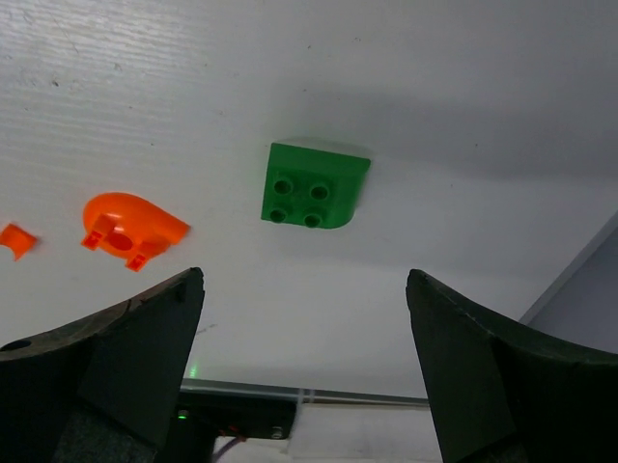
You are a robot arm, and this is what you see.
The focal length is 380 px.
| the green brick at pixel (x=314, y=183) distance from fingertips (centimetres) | 4.1 |
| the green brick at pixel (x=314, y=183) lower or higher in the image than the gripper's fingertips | higher |
